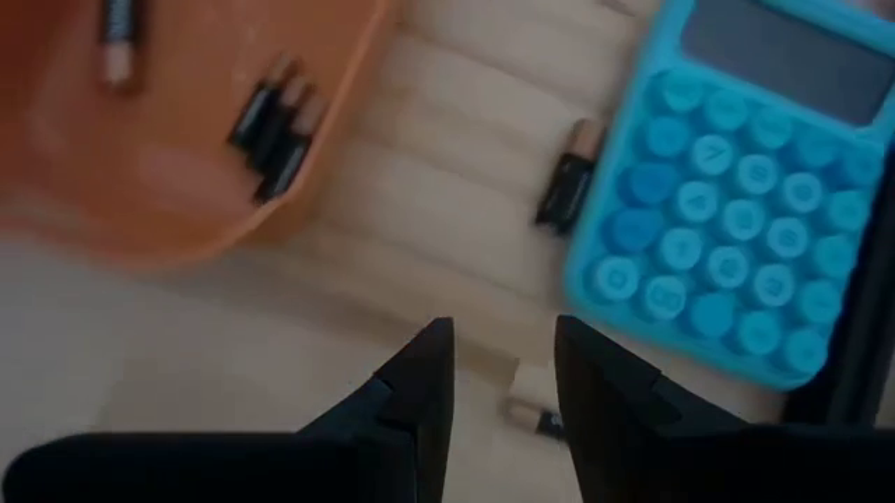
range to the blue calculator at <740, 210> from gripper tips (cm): 12.2
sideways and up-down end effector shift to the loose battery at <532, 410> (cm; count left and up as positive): (-2.3, -7.0)
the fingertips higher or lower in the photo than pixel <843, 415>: higher
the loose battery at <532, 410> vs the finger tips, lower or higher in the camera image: lower
